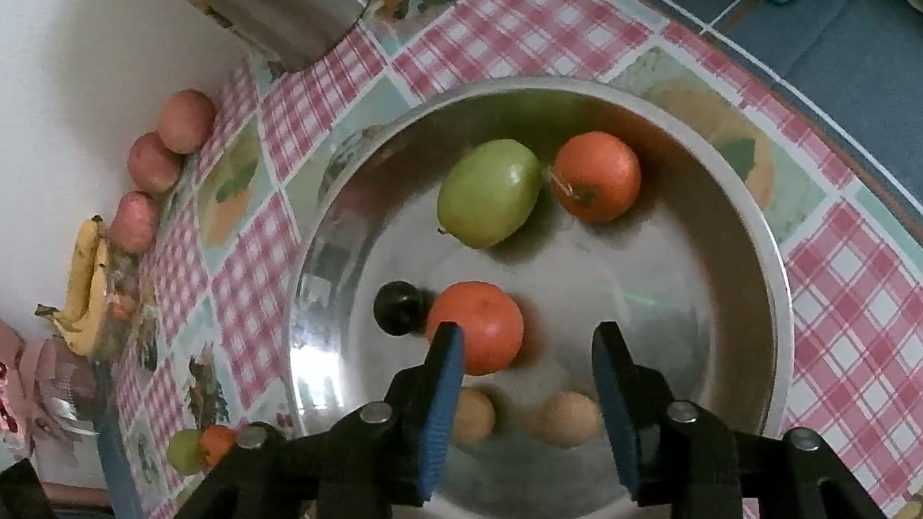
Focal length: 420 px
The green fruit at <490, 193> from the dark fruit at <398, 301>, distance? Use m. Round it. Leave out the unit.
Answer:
0.07
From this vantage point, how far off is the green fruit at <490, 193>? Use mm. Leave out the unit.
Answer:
174
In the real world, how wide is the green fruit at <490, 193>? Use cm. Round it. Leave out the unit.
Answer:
4
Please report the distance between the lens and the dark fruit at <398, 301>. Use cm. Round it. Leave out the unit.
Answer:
19
